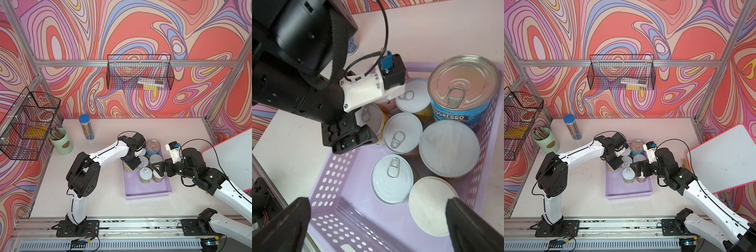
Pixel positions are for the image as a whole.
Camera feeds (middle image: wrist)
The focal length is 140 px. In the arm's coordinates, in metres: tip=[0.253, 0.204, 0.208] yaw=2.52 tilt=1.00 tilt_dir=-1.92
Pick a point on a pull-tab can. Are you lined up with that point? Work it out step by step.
Pull-tab can: at (391, 178)
Going straight down, the gripper lands at: (416, 205)
Error right in the picture ≈ -0.039 m
Error up in the picture ≈ 0.037 m
Picture right, in the arm's axes = (cos(yaw), sin(yaw)) = (cos(2.52), sin(2.52)) = (-0.813, 0.582)
Picture up, in the arm's axes = (-sin(yaw), cos(yaw)) = (-0.582, -0.813)
Move = error right * picture right + error up * picture up = -0.039 * (-0.813, 0.582) + 0.037 * (-0.582, -0.813) = (0.010, -0.053) m
Goal = tip + move = (0.253, 0.204) + (0.010, -0.053) = (0.263, 0.151) m
Distance to move = sqrt(0.010^2 + (-0.053)^2) = 0.054 m
Lined up (within 0.02 m)? 0.054 >= 0.02, so no
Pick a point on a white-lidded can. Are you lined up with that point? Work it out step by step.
White-lidded can: at (432, 205)
Going straight down, the gripper lands at: (416, 205)
Error right in the picture ≈ 0.023 m
Error up in the picture ≈ 0.000 m
Picture right, in the arm's axes = (cos(yaw), sin(yaw)) = (cos(2.52), sin(2.52)) = (-0.813, 0.582)
Picture up, in the arm's axes = (-sin(yaw), cos(yaw)) = (-0.582, -0.813)
Move = error right * picture right + error up * picture up = 0.023 * (-0.813, 0.582) + 0.000 * (-0.582, -0.813) = (-0.019, 0.013) m
Goal = tip + move = (0.253, 0.204) + (-0.019, 0.013) = (0.234, 0.217) m
Distance to move = sqrt((-0.019)^2 + 0.013^2) = 0.023 m
Lined up (within 0.02 m)? 0.023 >= 0.02, so no
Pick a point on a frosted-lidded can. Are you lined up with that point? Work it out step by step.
Frosted-lidded can: at (449, 148)
Going straight down, the gripper lands at: (416, 205)
Error right in the picture ≈ 0.057 m
Error up in the picture ≈ 0.066 m
Picture right, in the arm's axes = (cos(yaw), sin(yaw)) = (cos(2.52), sin(2.52)) = (-0.813, 0.582)
Picture up, in the arm's axes = (-sin(yaw), cos(yaw)) = (-0.582, -0.813)
Move = error right * picture right + error up * picture up = 0.057 * (-0.813, 0.582) + 0.066 * (-0.582, -0.813) = (-0.085, -0.020) m
Goal = tip + move = (0.253, 0.204) + (-0.085, -0.020) = (0.168, 0.184) m
Distance to move = sqrt((-0.085)^2 + (-0.020)^2) = 0.087 m
Lined up (within 0.02 m)? 0.087 >= 0.02, so no
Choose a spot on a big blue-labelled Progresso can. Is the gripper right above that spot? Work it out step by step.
Big blue-labelled Progresso can: at (462, 87)
Going straight down, the gripper lands at: (416, 205)
Error right in the picture ≈ 0.088 m
Error up in the picture ≈ 0.137 m
Picture right, in the arm's axes = (cos(yaw), sin(yaw)) = (cos(2.52), sin(2.52)) = (-0.813, 0.582)
Picture up, in the arm's axes = (-sin(yaw), cos(yaw)) = (-0.582, -0.813)
Move = error right * picture right + error up * picture up = 0.088 * (-0.813, 0.582) + 0.137 * (-0.582, -0.813) = (-0.151, -0.060) m
Goal = tip + move = (0.253, 0.204) + (-0.151, -0.060) = (0.102, 0.144) m
Distance to move = sqrt((-0.151)^2 + (-0.060)^2) = 0.162 m
Lined up (within 0.02 m)? 0.162 >= 0.02, so no
